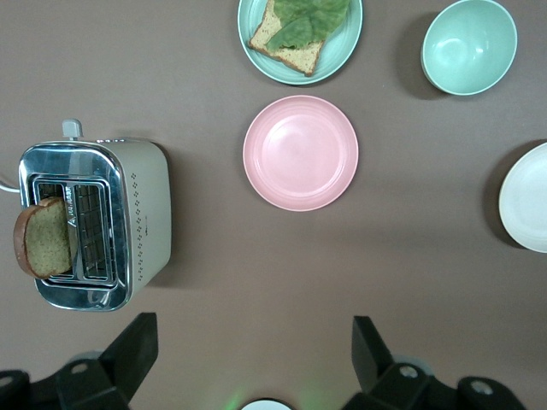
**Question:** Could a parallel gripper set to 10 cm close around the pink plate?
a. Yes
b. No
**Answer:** b

